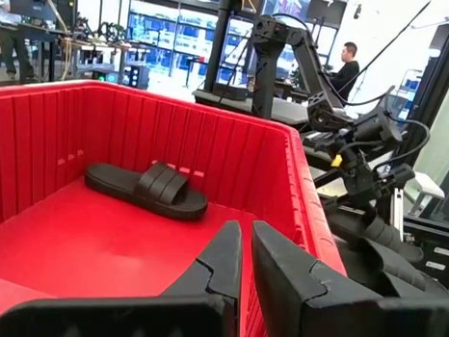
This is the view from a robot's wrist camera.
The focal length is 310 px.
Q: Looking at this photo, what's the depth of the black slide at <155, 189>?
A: That's 57.5 cm.
